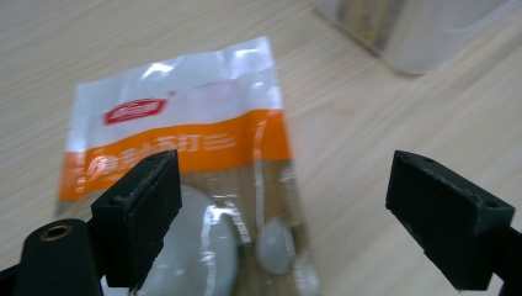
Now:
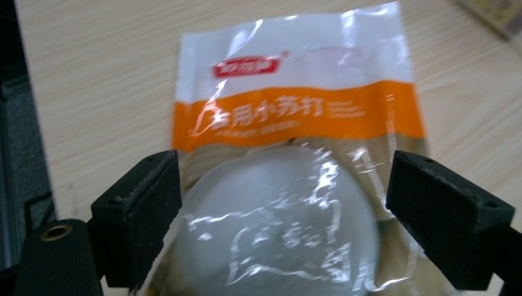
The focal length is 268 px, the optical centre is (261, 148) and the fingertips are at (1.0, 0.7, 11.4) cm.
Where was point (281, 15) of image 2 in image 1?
[169, 57]
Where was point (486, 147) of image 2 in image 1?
[356, 157]
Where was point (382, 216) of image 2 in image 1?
[241, 241]
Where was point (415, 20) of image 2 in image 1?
[300, 45]
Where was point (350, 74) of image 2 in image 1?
[226, 107]
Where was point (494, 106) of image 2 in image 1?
[365, 118]
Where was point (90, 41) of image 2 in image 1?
out of view
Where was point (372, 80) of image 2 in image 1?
[245, 111]
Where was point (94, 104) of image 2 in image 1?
out of view
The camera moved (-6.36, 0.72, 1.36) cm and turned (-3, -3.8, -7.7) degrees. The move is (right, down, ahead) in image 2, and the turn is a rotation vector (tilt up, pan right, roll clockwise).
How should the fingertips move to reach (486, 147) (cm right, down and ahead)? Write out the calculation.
In image 1: (356, 157)
Lens distortion: small
With the camera's turn undone = (356, 157) rotated by (3, 3.8, 7.7) degrees = (375, 157)
Parallax in x = 375 - 486 = -111 px
Pixels from centre = 375 - 261 = 114 px
Depth = (focal length * move right - pixels from centre * move ahead) / parallax = (268 * (-6.36) - 114 * 1.36) / (-111) = (-1704.48 - 155.04) / (-111) = -1859.52 / (-111) = 16.8 cm
Right of the camera ~ 14.3 cm
Down from the camera ~ -0.1 cm
Offset = (right, down, depth) - fingertips = (14.3, -0.1, 16.8) - (1.0, 0.7, 11.4) = (13.3, -0.8, 5.4) cm
Would closing now pinch that exact spot? no
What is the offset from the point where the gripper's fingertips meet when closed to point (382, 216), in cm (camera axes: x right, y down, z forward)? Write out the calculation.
In image 1: (241, 241)
Lens distortion: small
With the camera's turn undone = (241, 241) rotated by (3, 3.8, 7.7) degrees = (248, 223)
Parallax in x = 248 - 382 = -134 px
Pixels from centre = 248 - 261 = -13 px
Depth = (focal length * move right - pixels from centre * move ahead) / parallax = (268 * (-6.36) - (-13) * 1.36) / (-134) = (-1704.48 - (-17.68)) / (-134) = -1686.8 / (-134) = 12.6 cm
Right of the camera = (x - centre x) * depth / focal length = (382 - 261) * 12.6 / 268 = 5.7 cm
Down from the camera = (y - centre y) * depth / focal length = (216 - 148) * 12.6 / 268 = 3.2 cm
Offset = (right, down, depth) - fingertips = (5.7, 3.2, 12.6) - (1.0, 0.7, 11.4) = (4.7, 2.5, 1.2) cm
Would closing now pinch that exact spot? no
